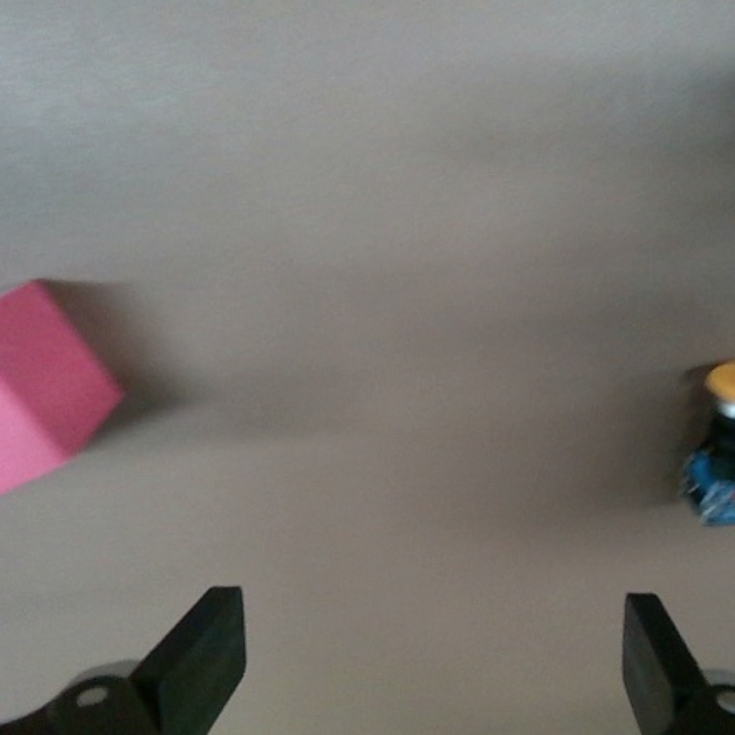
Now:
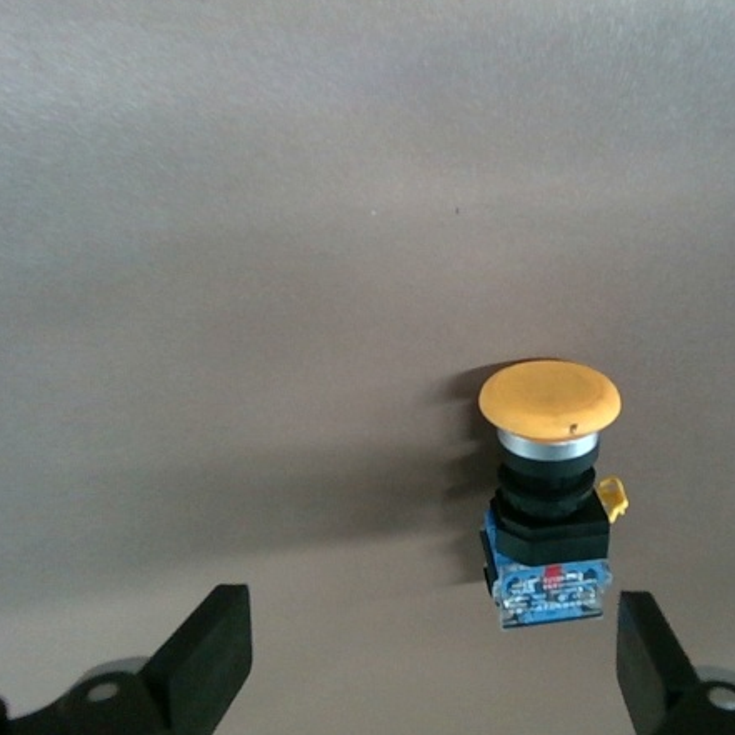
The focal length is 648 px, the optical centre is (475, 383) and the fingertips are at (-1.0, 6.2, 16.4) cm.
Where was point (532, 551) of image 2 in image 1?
[731, 475]
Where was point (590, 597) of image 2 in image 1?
out of view
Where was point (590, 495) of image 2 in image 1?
out of view
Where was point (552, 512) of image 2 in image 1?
out of view
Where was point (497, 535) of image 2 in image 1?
[708, 465]
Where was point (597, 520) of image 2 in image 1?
out of view
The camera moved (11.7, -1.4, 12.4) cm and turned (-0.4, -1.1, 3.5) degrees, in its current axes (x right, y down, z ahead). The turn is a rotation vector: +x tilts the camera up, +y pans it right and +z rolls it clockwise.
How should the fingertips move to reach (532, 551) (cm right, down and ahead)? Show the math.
Match in image 1: (731, 475)
Lens distortion: small
Corrected for the turn = (731, 475) rotated by (0.4, 1.1, -3.5) degrees = (750, 455)
Disparity in x = 750 - 532 = 218 px
Pixels from centre = 750 - 475 = 275 px
Depth = (focal length × move right - pixels from centre × move ahead) / disparity = (648 × 11.7 - 275 × 12.4) / 218 = (7581.6 - 3410) / 218 = 4171.6 / 218 = 19.1 cm
Right of the camera = (x - centre x) × depth / focal length = (532 - 475) × 19.1 / 648 = 1.7 cm
Down from the camera = (y - centre y) × depth / focal length = (551 - 383) × 19.1 / 648 = 5.0 cm
From the fingertips = (right, down, depth) - fingertips = (1.7, 5.0, 19.1) - (-1.0, 6.2, 16.4) = (2.7, -1.2, 2.7) cm
If I closed now, would that point be between the fingertips? no
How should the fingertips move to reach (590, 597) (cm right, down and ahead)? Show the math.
Match in image 1: out of view, so can't triangulate
Depth ≈ 20.1 cm
Right of the camera = (x - centre x) × depth / focal length = (590 - 475) × 20.1 / 648 = 3.6 cm
Down from the camera = (y - centre y) × depth / focal length = (597 - 383) × 20.1 / 648 = 6.6 cm
From the fingertips = (right, down, depth) - fingertips = (3.6, 6.6, 20.1) - (-1.0, 6.2, 16.4) = (4.6, 0.4, 3.7) cm
If I closed now, would that point be between the fingertips? no
